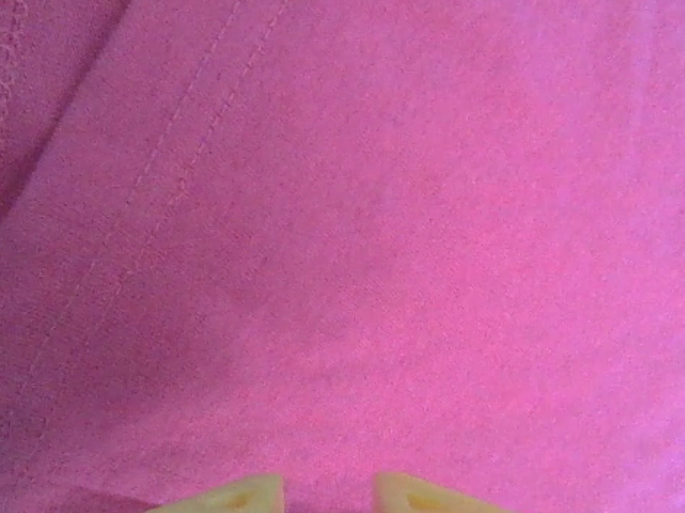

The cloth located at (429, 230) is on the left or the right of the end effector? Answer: right
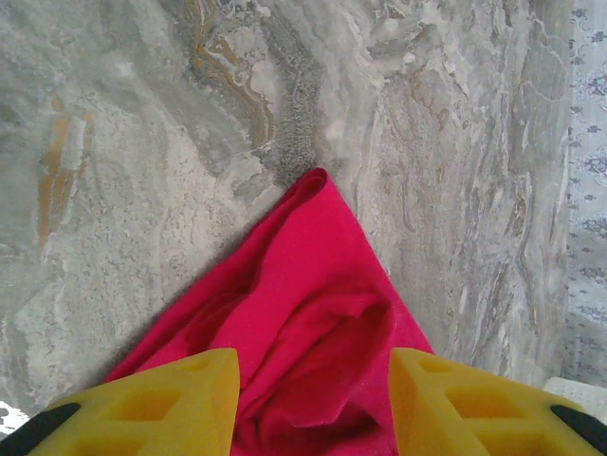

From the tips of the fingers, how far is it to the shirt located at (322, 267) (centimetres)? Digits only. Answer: 12.6
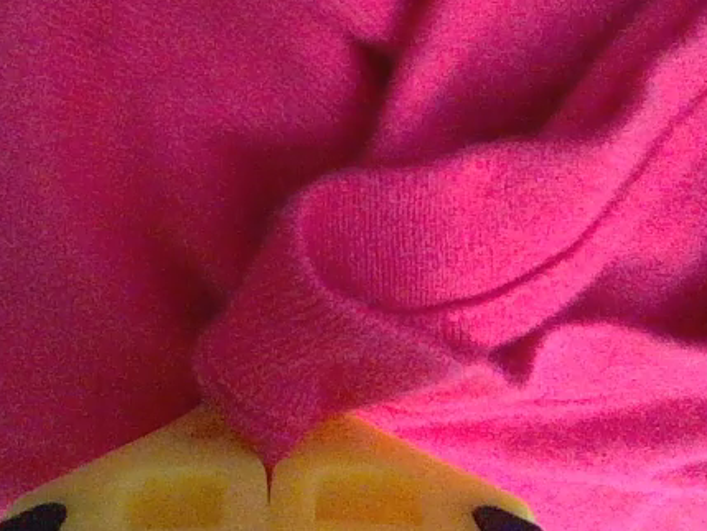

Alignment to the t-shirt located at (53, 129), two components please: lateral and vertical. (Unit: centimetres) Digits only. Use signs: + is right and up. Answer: [-2.6, +4.5]
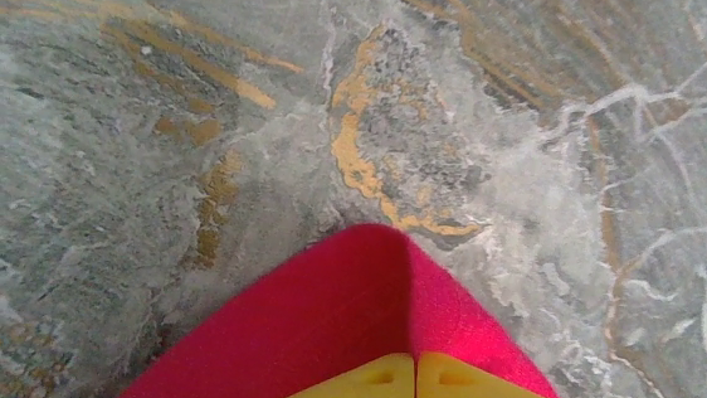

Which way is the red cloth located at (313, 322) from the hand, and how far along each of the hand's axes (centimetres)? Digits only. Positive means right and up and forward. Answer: [-2.0, +0.6, +1.0]
